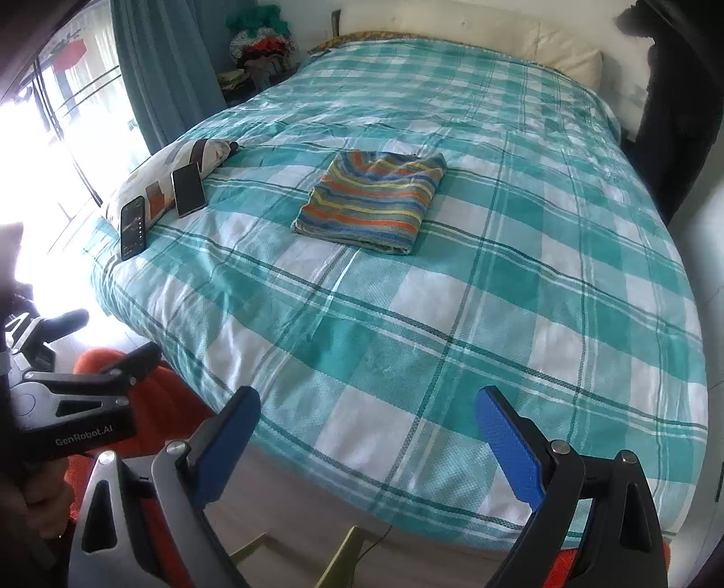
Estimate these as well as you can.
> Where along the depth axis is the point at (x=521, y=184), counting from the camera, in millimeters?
434
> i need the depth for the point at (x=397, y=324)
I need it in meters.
0.311
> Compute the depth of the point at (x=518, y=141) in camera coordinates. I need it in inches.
22.1
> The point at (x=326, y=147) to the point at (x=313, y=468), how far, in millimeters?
615
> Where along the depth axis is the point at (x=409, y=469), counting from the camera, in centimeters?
22.9
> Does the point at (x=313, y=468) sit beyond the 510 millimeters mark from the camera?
No
